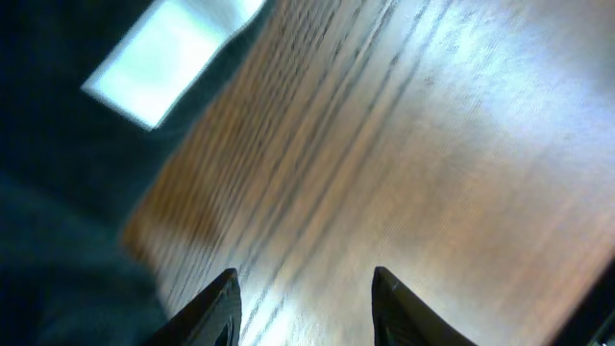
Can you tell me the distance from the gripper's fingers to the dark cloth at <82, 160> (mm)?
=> 66 mm from the fingertips.
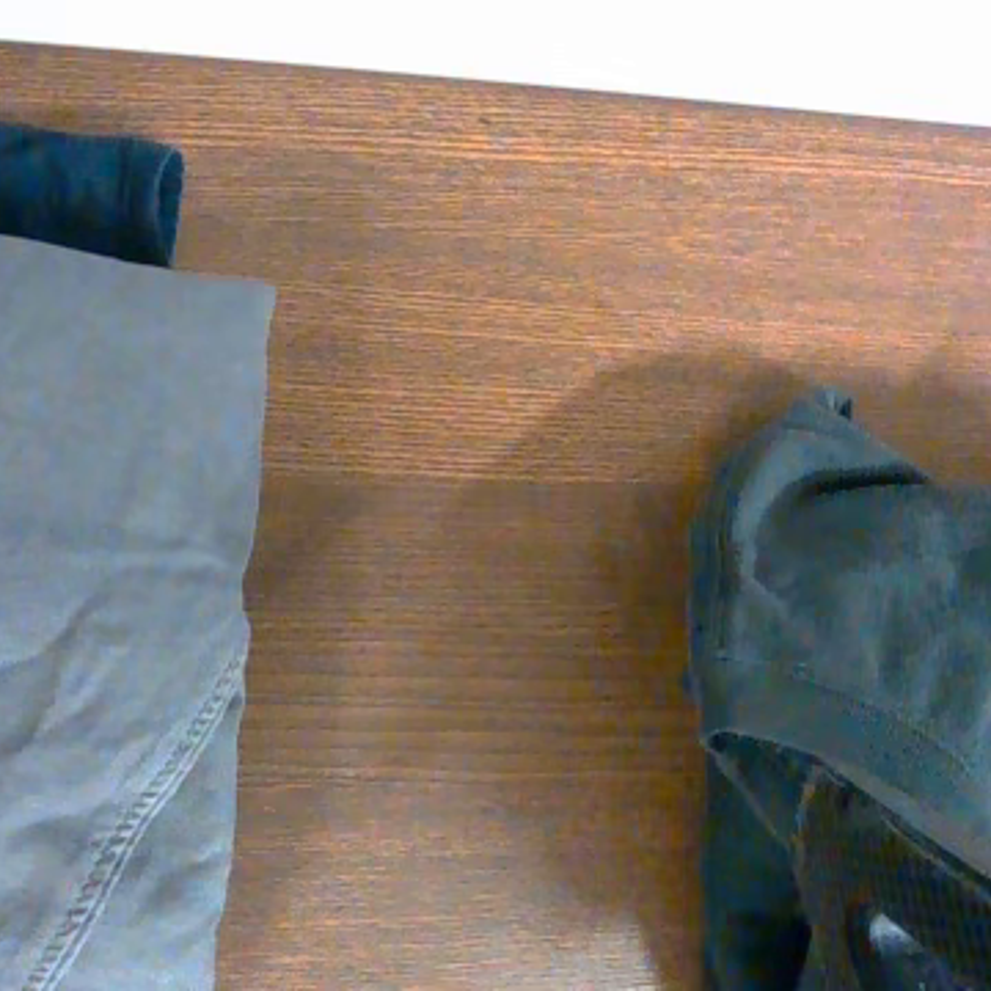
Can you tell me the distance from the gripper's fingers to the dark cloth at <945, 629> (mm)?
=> 240 mm from the fingertips.
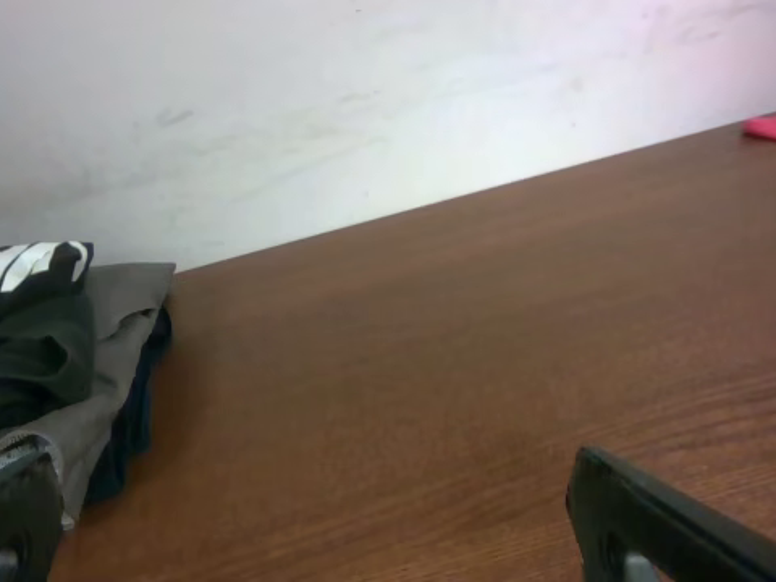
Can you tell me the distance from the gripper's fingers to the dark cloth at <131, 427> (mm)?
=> 310 mm from the fingertips.
